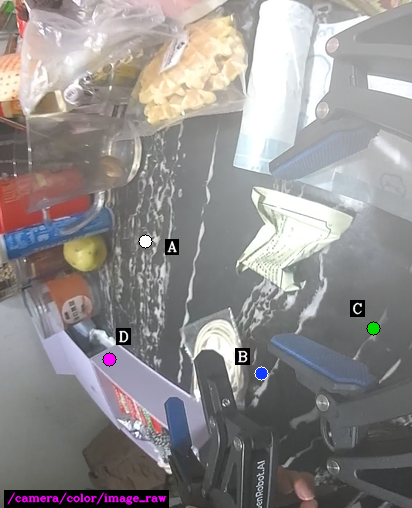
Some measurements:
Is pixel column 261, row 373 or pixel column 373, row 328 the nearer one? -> pixel column 373, row 328
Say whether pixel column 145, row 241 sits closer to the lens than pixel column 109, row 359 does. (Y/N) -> Y
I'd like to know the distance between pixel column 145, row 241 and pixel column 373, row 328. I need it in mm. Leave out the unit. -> 217
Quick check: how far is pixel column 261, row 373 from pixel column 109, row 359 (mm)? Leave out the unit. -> 251
